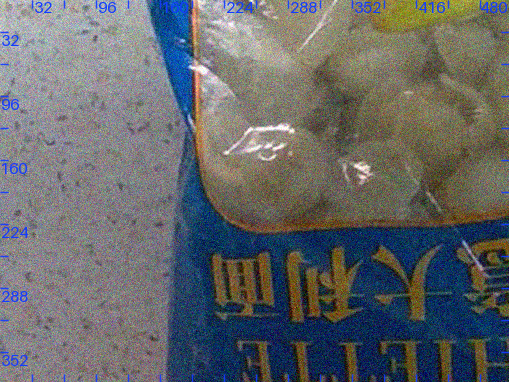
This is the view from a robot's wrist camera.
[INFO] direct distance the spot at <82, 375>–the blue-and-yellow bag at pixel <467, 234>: 13.4 cm
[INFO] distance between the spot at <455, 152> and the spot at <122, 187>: 10.4 cm
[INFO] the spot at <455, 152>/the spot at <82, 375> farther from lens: the spot at <82, 375>
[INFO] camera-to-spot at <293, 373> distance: 16.3 cm
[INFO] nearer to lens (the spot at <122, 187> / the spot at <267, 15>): the spot at <267, 15>
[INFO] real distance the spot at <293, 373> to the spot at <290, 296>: 1.8 cm
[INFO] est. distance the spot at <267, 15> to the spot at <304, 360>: 8.0 cm
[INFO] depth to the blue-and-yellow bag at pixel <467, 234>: 16.0 cm
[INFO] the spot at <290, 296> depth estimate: 16.0 cm
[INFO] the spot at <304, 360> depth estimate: 16.2 cm
